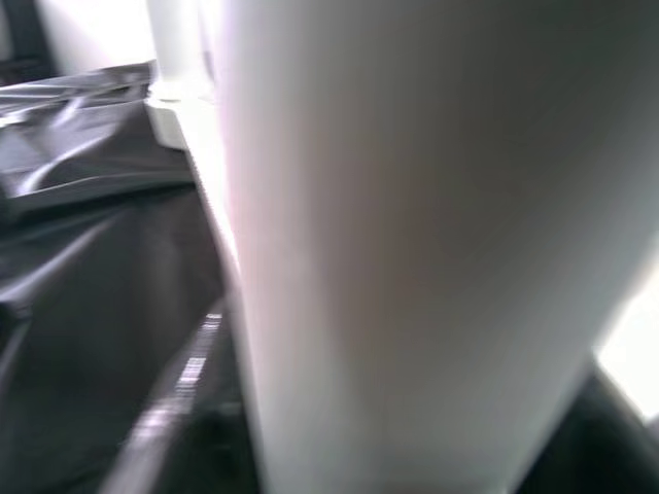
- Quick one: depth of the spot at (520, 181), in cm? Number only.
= 4.6
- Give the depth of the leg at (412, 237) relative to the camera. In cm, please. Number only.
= 4.9
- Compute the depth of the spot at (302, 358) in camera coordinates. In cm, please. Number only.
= 6.0
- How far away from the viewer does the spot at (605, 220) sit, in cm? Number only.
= 4.9
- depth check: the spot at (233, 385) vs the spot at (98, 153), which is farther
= spot at (98, 153)
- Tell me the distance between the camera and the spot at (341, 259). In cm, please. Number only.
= 5.2
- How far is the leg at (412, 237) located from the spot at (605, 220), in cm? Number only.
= 2.3
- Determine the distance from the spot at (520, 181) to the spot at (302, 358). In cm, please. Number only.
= 3.7
